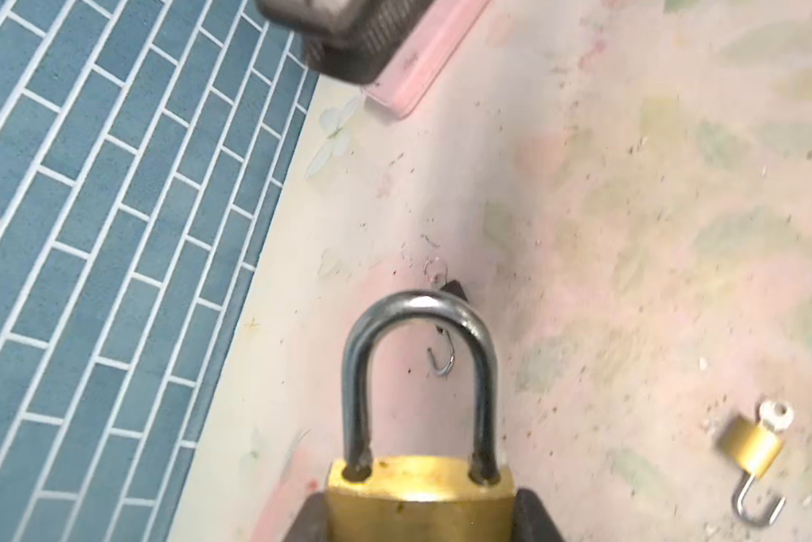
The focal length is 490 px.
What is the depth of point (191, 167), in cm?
63.1
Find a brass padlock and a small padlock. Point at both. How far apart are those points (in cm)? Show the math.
Brass padlock: pixel (420, 512), depth ≈ 8.8 cm
Small padlock: pixel (752, 442), depth ≈ 24.1 cm
Offset in the image plane ≈ 17.1 cm
Depth offset = 24.1 − 8.8 = 15.3 cm
Straight-line distance = √(offset in the image plane² + depth offset²) = √(17.1² + 15.3²) = 22.9 cm
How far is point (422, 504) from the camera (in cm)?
8.8
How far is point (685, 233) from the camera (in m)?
0.309
